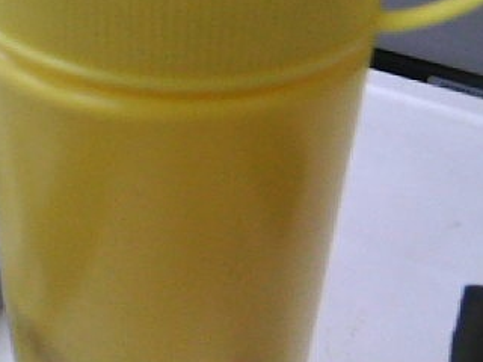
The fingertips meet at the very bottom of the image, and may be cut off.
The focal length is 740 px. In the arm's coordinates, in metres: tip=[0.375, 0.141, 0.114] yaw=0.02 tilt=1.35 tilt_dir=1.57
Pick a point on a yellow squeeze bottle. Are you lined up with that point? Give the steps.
Yellow squeeze bottle: at (166, 190)
Going straight down, the gripper lands at: (225, 346)
Gap right in the picture ≈ -0.010 m
Gap up in the picture ≈ -0.001 m
Picture right, in the arm's axes = (cos(yaw), sin(yaw)) = (cos(0.02), sin(0.02)) = (1.000, 0.020)
Picture up, in the arm's axes = (-sin(yaw), cos(yaw)) = (-0.020, 1.000)
Move = gap right * picture right + gap up * picture up = -0.010 * (1.000, 0.020) + (-0.001) * (-0.020, 1.000) = (-0.010, -0.001) m
Goal = tip + move = (0.375, 0.141) + (-0.010, -0.001) = (0.365, 0.140) m
Length of the move = sqrt((-0.010)^2 + (-0.001)^2) = 0.010 m
Lined up (within 0.02 m)? 0.010 < 0.02, so yes
